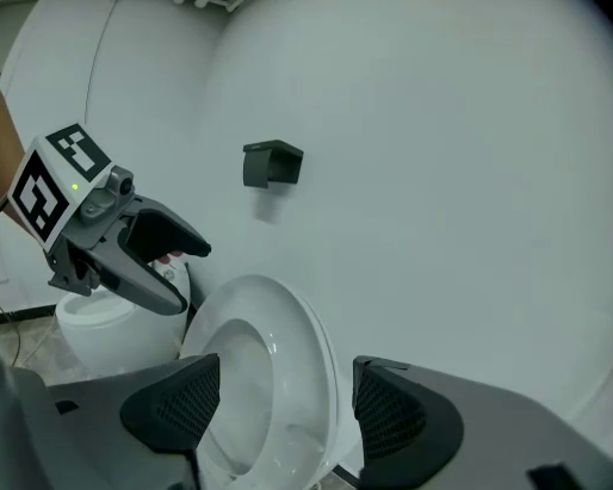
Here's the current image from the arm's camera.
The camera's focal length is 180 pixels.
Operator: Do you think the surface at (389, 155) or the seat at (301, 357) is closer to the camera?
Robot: The seat at (301, 357)
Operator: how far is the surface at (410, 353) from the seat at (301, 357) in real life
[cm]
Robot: 30.9 centimeters
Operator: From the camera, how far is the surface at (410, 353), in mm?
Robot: 331 millimeters
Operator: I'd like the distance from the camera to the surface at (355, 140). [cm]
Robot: 41.6 centimeters
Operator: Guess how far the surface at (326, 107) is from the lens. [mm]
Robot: 459 millimeters
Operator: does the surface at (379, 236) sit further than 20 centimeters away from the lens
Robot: Yes
